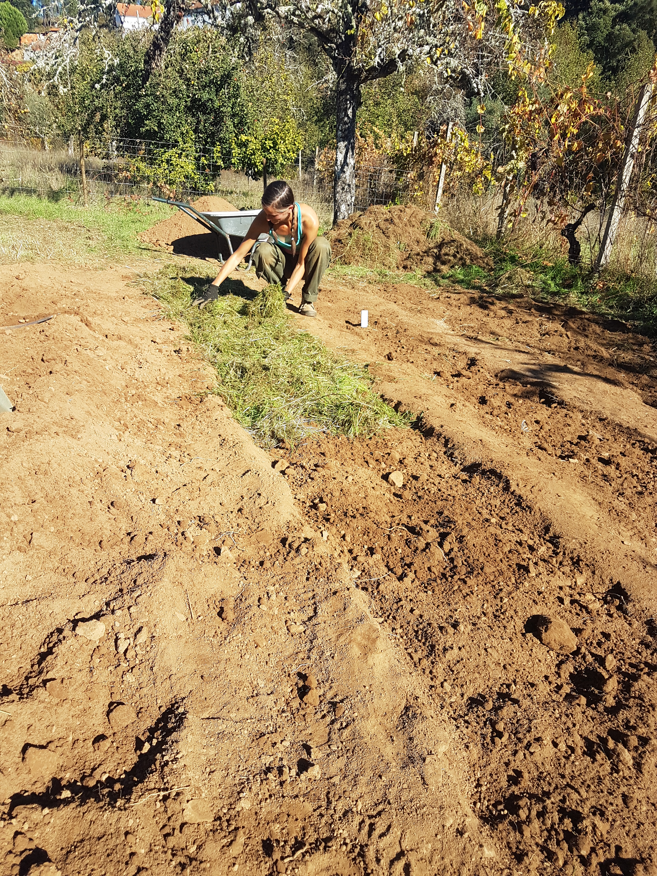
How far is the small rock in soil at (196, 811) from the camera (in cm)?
174.1
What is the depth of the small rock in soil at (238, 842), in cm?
168.6
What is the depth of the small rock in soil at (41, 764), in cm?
177.0
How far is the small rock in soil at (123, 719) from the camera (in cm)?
198.1
